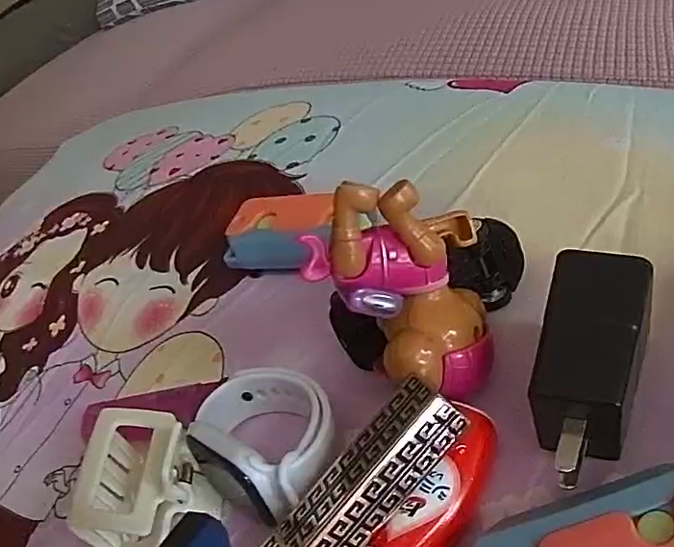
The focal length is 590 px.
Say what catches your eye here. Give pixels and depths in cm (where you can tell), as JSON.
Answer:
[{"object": "black charger", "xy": [592, 352], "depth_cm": 14.6}, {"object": "patterned gold bar", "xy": [355, 499], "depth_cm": 14.9}, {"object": "white watch", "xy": [268, 441]}, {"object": "red tube", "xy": [427, 513], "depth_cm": 15.3}]

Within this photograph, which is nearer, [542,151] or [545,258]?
[545,258]

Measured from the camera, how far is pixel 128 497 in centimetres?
19.1

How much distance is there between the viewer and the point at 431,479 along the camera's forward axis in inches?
6.26

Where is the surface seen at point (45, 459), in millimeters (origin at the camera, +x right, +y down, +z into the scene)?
(-143, 81, 247)

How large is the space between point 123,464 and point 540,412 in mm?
147

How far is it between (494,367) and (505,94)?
0.664ft

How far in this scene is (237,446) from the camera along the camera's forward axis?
17.2cm

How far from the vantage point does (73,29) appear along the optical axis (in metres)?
1.27

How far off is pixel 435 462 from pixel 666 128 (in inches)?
8.52

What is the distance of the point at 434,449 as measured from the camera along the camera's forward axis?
15.2 cm

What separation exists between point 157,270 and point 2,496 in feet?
0.47

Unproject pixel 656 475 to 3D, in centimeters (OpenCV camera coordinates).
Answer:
(8.3, 5.3, 13.2)

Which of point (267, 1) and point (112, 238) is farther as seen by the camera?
point (267, 1)

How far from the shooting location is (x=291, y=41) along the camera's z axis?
56.3cm

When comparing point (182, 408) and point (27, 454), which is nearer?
point (182, 408)

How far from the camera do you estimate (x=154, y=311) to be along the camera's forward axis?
0.943 feet

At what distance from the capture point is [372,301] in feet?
0.56
